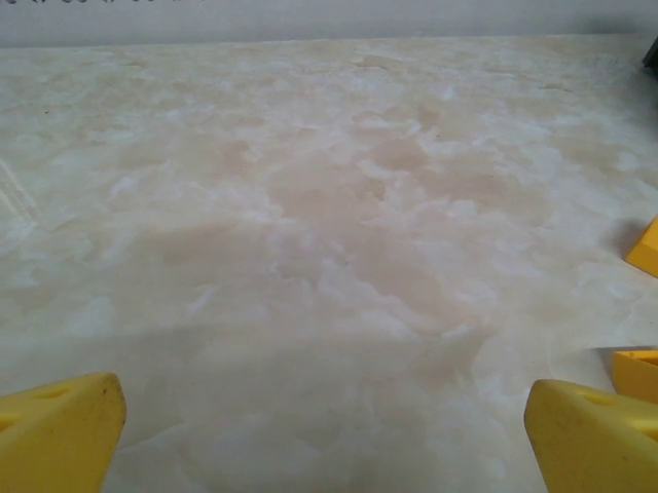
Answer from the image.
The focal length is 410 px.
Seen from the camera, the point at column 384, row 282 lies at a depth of 0.20 metres.
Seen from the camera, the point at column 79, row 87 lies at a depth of 0.33 metres.
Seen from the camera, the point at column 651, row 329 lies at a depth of 0.18 metres.
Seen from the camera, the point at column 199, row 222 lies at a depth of 0.23 metres.
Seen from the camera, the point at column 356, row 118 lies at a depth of 0.30 metres.
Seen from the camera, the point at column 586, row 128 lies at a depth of 0.30 metres.
